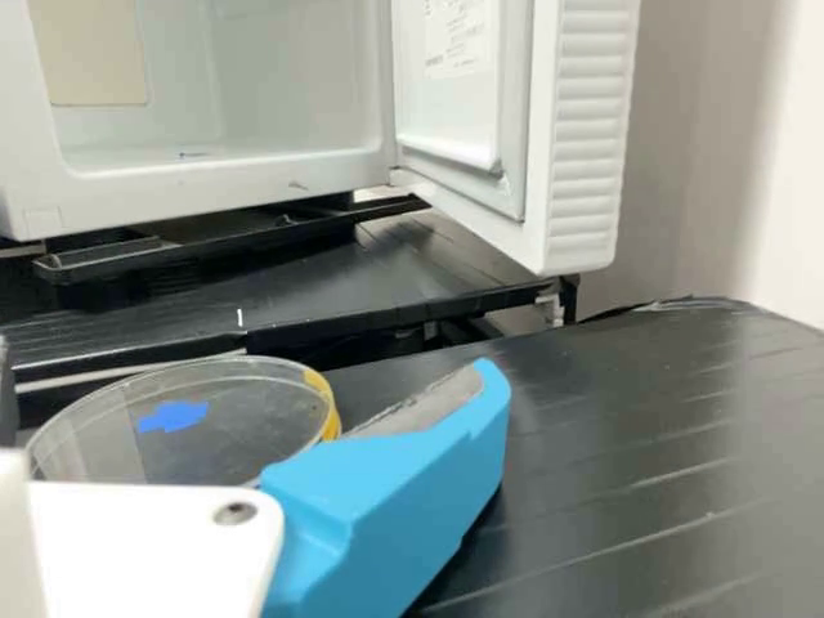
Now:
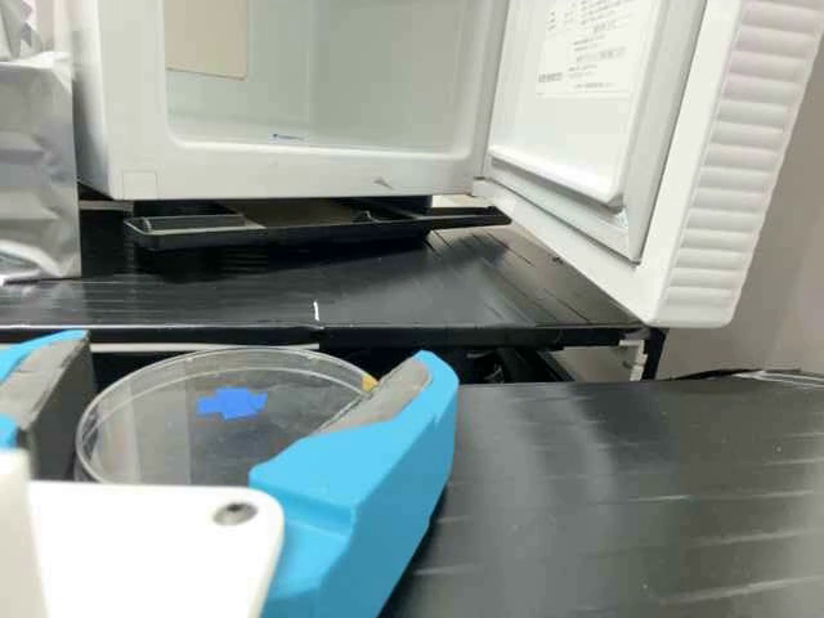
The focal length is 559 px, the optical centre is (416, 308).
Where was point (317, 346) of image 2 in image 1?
[245, 350]
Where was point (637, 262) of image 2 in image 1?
[522, 220]
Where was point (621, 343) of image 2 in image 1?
[537, 300]
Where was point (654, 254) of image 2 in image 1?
[533, 210]
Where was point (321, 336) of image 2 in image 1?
[247, 340]
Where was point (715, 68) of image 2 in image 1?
[551, 30]
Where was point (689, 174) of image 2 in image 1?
[547, 131]
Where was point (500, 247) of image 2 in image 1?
[426, 232]
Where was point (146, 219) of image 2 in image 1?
[55, 256]
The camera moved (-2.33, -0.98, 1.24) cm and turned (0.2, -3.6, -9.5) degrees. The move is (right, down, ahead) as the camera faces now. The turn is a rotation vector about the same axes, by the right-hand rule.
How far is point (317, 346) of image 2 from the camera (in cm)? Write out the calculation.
Same point in image 1: (245, 350)
Lens distortion: small
Corrected for the turn = (245, 350) rotated by (-0.2, 3.6, 9.5) degrees = (278, 326)
Parallax in x = 278 − 317 = -39 px
Pixels from centre = 278 − 416 = -138 px
Depth = (focal length × move right − pixels from centre × move ahead) / parallax = (559 × (-2.33) − (-138) × 1.24) / (-39) = (-1302.47 − (-171.12)) / (-39) = -1131.35 / (-39) = 29.0 cm
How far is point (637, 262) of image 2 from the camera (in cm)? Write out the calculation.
Same point in image 1: (522, 220)
Lens distortion: small
Corrected for the turn = (522, 220) rotated by (-0.2, 3.6, 9.5) degrees = (572, 243)
Parallax in x = 572 − 637 = -65 px
Pixels from centre = 572 − 416 = 156 px
Depth = (focal length × move right − pixels from centre × move ahead) / parallax = (559 × (-2.33) − 156 × 1.24) / (-65) = (-1302.47 − 193.44) / (-65) = -1495.91 / (-65) = 23.0 cm
